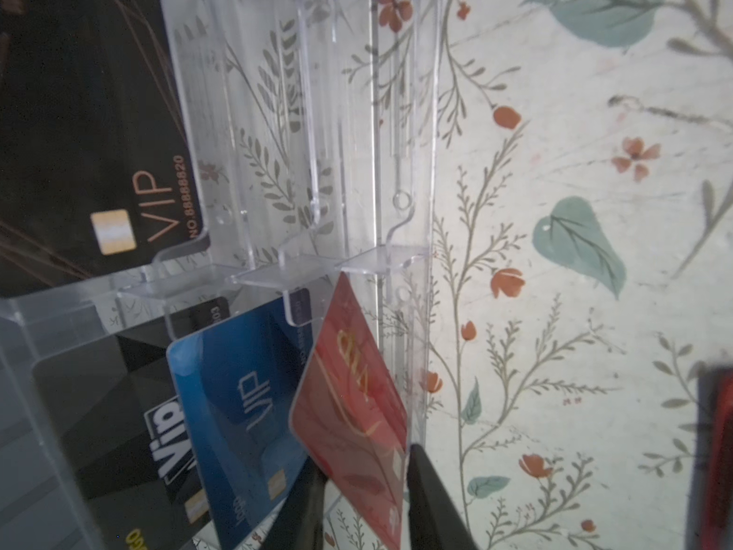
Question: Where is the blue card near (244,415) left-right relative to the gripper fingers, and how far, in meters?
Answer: left: 0.041

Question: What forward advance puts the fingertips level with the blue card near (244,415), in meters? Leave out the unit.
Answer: 0.015

